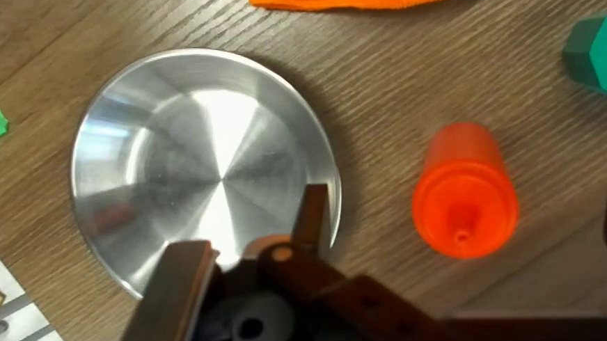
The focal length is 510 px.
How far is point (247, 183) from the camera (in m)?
0.271
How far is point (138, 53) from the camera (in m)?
0.267
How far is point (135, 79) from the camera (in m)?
0.251
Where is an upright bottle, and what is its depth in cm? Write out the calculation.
Location: (466, 202)
Endpoints: (411, 208), (508, 176)
Span in pixels = √((508 - 411)² + (208 - 176)²) = 102 px
Physical span ≈ 3.5 cm
Depth = focal length · physical span / span in pixels = 510 · 3.5 / 102 = 17.5 cm
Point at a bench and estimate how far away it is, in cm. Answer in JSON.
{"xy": [379, 68], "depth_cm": 25.5}
